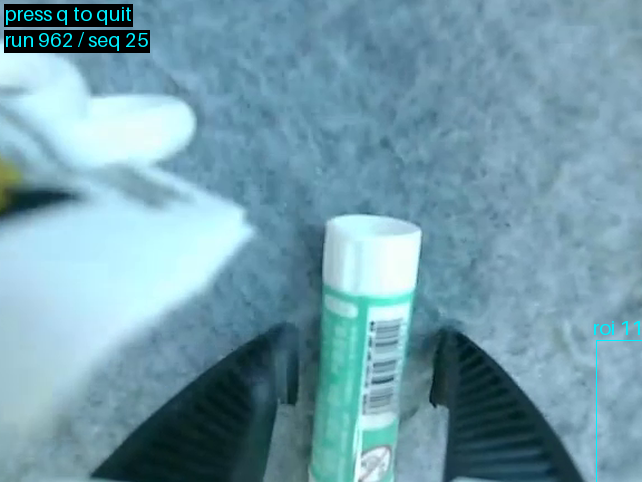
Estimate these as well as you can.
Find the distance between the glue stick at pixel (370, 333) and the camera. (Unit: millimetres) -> About 102 millimeters
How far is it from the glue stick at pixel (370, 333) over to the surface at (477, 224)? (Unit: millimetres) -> About 35 millimeters
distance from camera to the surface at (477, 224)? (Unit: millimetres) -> About 112 millimeters
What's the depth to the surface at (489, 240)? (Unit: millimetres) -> About 112 millimeters
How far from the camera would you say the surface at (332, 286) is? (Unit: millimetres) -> About 104 millimeters
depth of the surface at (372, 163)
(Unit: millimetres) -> About 109 millimeters
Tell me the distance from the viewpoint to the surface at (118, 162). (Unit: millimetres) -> About 110 millimeters
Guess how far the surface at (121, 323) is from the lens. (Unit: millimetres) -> About 120 millimeters
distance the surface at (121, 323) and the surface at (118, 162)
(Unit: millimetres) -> About 38 millimeters
